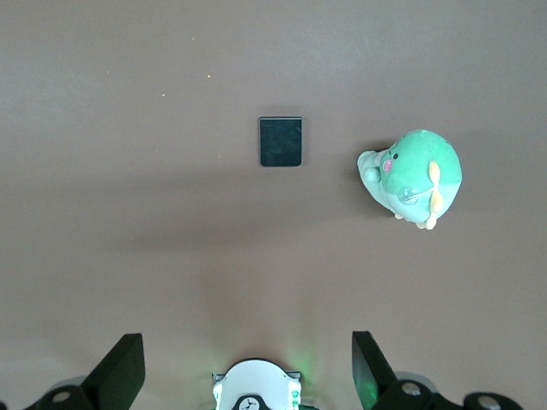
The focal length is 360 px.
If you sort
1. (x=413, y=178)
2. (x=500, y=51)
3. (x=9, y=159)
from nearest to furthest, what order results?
(x=413, y=178) → (x=500, y=51) → (x=9, y=159)

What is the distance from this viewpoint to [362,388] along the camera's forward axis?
0.427 feet

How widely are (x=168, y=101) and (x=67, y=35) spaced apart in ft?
0.627

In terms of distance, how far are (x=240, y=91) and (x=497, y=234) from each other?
534 mm

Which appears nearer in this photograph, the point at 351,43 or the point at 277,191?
the point at 351,43

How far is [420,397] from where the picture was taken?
9.9 centimetres

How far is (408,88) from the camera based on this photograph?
58.8 centimetres

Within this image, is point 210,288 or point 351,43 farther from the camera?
point 210,288

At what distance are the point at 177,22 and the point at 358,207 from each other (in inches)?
17.21

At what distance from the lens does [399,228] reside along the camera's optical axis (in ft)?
2.146

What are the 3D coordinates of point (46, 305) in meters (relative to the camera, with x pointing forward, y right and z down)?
(0.720, -0.469, 0.207)

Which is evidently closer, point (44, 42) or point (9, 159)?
point (44, 42)

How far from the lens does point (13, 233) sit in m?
0.678

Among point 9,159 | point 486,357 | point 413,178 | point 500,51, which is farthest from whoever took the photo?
point 486,357

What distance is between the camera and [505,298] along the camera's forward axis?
68.7cm

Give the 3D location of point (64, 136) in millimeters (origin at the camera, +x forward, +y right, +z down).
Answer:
(624, -371, -121)

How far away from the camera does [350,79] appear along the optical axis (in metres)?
0.587

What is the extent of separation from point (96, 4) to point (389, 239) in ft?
2.099

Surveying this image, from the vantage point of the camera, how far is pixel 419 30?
0.564 meters

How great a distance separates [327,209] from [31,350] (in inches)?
27.61

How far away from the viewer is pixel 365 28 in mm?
566

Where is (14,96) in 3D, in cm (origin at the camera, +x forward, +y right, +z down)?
(60.8, -44.9, -18.8)

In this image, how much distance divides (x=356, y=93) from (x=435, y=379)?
24.07 inches
